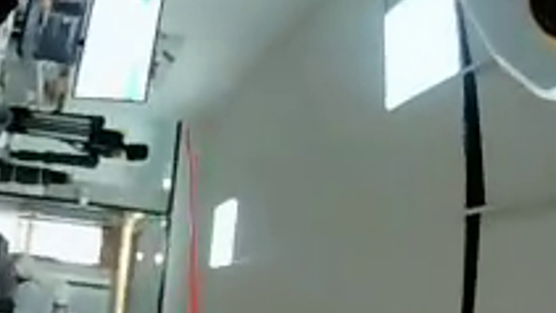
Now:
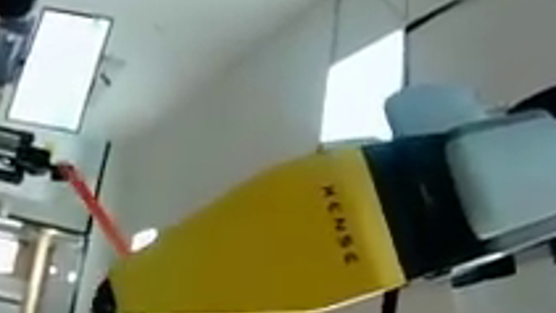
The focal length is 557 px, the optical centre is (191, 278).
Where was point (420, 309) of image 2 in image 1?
[502, 238]
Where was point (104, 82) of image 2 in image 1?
[166, 60]
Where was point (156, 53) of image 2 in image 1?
[214, 25]
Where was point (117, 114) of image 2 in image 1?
[183, 92]
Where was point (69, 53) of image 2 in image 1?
[127, 32]
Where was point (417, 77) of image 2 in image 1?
[471, 10]
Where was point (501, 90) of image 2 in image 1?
hidden
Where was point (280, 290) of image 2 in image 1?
out of view
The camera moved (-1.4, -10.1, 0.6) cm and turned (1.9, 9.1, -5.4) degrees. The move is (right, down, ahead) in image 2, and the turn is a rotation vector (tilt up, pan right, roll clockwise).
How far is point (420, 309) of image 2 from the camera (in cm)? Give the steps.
Same point in image 1: (502, 238)
Lens distortion: too large to triangulate
Depth by eye ≈ 193.8 cm
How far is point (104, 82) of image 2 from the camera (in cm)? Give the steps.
Same point in image 1: (166, 60)
Lens distortion: too large to triangulate
Depth by eye ≈ 483.9 cm
